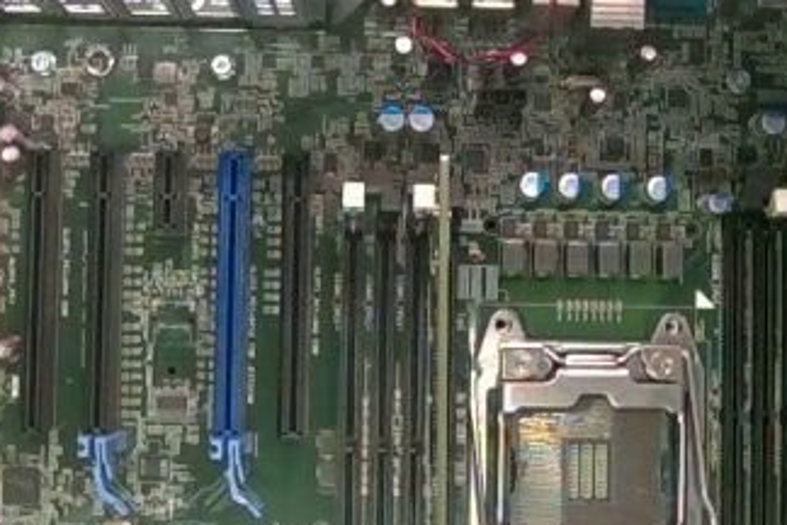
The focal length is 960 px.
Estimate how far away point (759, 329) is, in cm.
31.5
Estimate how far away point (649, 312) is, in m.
0.32
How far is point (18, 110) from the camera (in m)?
0.31
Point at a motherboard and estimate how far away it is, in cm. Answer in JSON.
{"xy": [287, 336], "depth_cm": 30.9}
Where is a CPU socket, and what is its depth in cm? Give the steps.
Location: (591, 506)
Endpoints: (469, 461), (704, 467)
Apparent span = √((704 - 469)² + (467 - 461)²) = 235 px
Real span ≈ 7.7 cm
Depth = focal length × real span / apparent span = 960 × 7.7 / 235 = 31.5 cm
